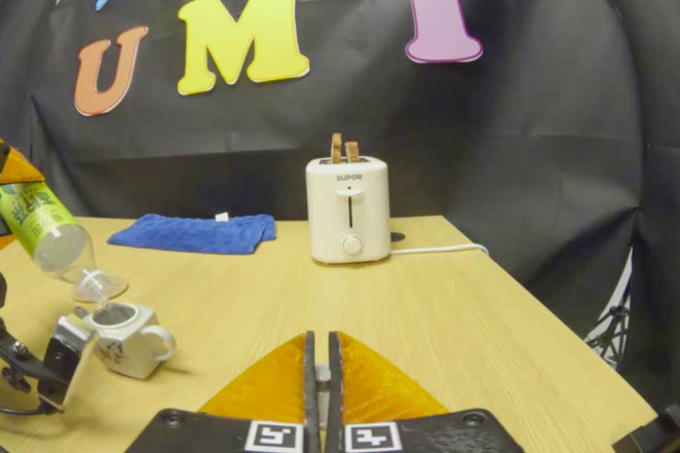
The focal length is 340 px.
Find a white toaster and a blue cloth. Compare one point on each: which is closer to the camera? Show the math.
White toaster: pixel (347, 190), depth ≈ 48.7 cm
Blue cloth: pixel (179, 234), depth ≈ 66.3 cm
Comparison: 48.7 < 66.3
Closer to the camera: white toaster
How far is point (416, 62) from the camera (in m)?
0.63
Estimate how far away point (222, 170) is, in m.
0.82
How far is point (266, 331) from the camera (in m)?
0.33
